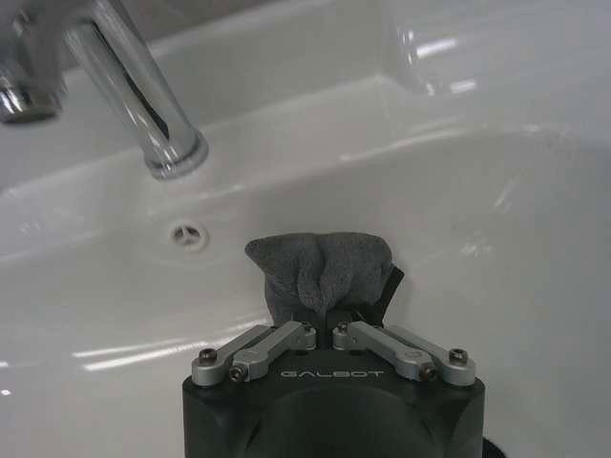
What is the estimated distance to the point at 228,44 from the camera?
10.25 inches

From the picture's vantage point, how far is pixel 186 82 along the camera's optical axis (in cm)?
27.1

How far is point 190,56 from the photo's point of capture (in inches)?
10.29

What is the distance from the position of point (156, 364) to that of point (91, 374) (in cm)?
6.1

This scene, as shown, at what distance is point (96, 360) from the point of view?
29.9 cm

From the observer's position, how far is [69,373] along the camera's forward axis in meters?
0.30

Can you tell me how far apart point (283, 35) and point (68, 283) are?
23.9 centimetres

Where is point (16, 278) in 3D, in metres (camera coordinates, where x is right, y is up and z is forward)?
(-0.207, -0.034, 0.268)

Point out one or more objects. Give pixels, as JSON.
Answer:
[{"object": "grey towel", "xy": [320, 268]}]

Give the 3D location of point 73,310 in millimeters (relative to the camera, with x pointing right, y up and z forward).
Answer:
(-176, -61, 285)

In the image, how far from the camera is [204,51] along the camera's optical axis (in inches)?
10.26

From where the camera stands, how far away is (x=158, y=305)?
11.24 inches

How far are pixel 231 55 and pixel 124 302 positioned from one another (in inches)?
7.92

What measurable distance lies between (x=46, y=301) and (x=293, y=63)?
25.9cm

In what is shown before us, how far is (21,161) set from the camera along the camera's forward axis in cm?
29.3
